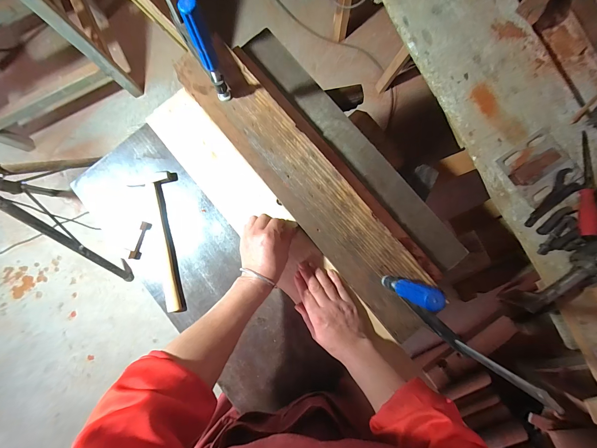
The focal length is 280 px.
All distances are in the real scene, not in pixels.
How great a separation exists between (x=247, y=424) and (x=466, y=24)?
964 millimetres

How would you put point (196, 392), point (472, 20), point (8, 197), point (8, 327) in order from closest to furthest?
point (196, 392) → point (472, 20) → point (8, 197) → point (8, 327)

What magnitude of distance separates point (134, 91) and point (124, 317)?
1085 millimetres

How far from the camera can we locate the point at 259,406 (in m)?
0.520

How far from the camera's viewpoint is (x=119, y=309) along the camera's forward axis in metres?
1.270

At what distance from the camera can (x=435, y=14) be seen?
0.679 m

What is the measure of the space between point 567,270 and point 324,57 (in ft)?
4.265

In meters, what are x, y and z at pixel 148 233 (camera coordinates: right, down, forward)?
(-0.303, 0.019, 0.559)

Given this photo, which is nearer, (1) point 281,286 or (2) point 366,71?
(1) point 281,286

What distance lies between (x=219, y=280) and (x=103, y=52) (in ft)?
4.222

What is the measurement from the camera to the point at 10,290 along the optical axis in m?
1.344

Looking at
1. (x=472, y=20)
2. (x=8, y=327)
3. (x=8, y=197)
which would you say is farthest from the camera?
(x=8, y=327)

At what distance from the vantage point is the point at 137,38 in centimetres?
142.0

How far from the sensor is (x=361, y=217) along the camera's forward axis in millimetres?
494

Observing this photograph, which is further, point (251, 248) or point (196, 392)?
point (251, 248)

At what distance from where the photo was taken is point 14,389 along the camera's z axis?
1.270 metres

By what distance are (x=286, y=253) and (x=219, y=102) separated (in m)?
0.312

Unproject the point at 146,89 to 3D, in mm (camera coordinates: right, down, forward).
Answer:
(-765, -678, 1395)

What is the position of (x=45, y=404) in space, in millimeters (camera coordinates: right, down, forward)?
(-1159, 827, 1266)

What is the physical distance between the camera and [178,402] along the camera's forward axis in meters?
0.293

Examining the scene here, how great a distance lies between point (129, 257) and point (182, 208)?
5.41 inches

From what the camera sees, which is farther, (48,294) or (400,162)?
(48,294)

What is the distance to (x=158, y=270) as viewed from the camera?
554 millimetres
